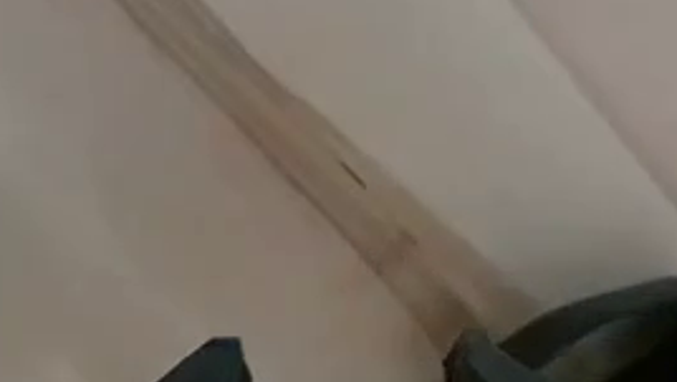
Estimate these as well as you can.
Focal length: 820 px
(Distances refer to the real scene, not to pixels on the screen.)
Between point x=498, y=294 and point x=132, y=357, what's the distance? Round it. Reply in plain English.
The Euclidean distance from point x=498, y=294 to point x=132, y=357 measures 7 centimeters.
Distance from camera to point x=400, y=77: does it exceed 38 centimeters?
nope
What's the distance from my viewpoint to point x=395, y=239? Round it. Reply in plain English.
The camera sees point x=395, y=239 at a depth of 16 centimeters.
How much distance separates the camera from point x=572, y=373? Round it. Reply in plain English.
Point x=572, y=373 has a depth from the camera of 15 centimeters.
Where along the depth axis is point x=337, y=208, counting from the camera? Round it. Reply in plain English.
In camera coordinates, point x=337, y=208 has a depth of 16 centimeters.
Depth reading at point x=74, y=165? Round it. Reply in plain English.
The z-distance from the camera to point x=74, y=165 is 15 centimeters.
